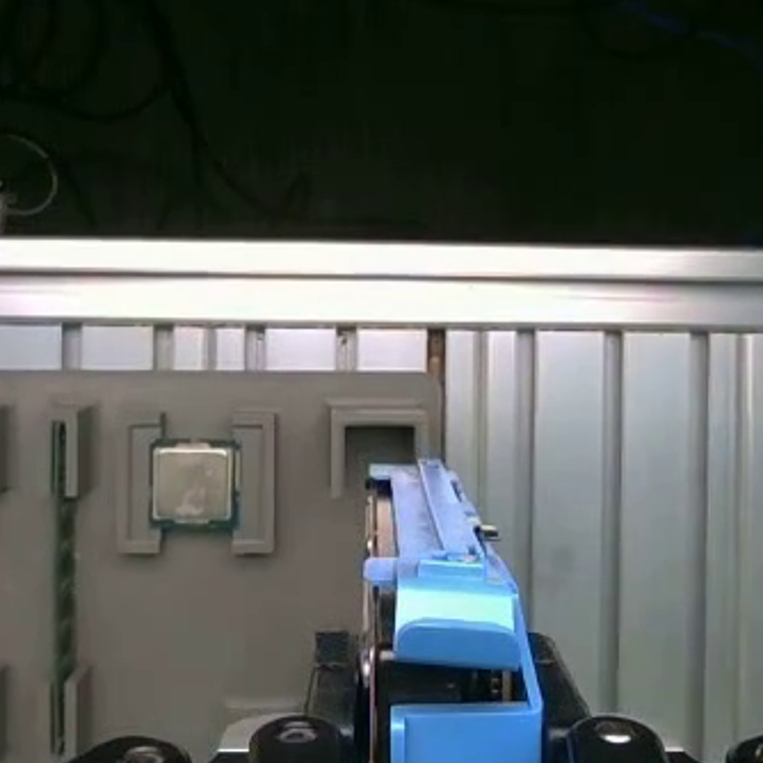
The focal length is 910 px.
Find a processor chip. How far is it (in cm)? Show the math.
Pixel: (195, 474)
Opposite edges: (151, 484), (236, 484)
Size in pixels = 236 - 151 = 85 px
True size: about 3.5 cm
Distance from the camera = focal length * true size / size in pixels = 910 * 3.5 / 85 = 37.5 cm
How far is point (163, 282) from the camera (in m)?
0.39
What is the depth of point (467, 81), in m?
1.23
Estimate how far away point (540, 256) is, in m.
0.40
